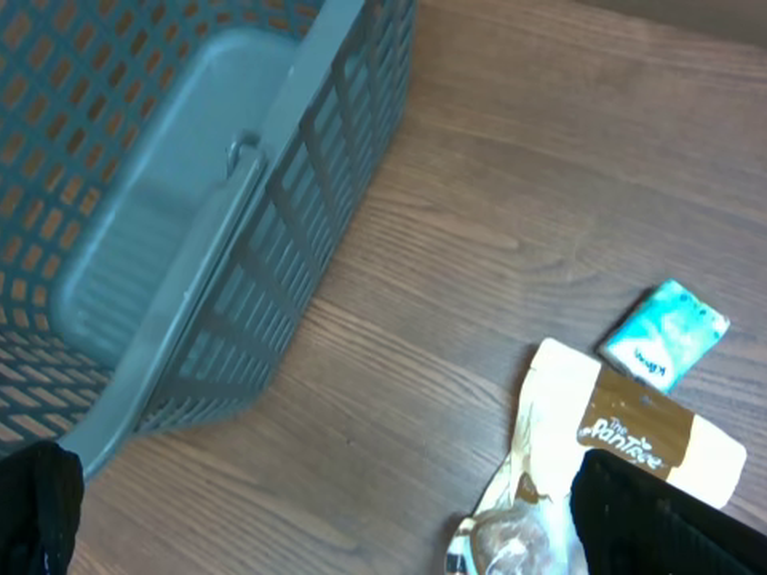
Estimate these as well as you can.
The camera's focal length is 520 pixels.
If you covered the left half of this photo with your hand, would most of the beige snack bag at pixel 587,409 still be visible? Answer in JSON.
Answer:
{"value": "yes"}
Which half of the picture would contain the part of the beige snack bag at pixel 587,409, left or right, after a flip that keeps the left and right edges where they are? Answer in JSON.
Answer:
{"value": "right"}
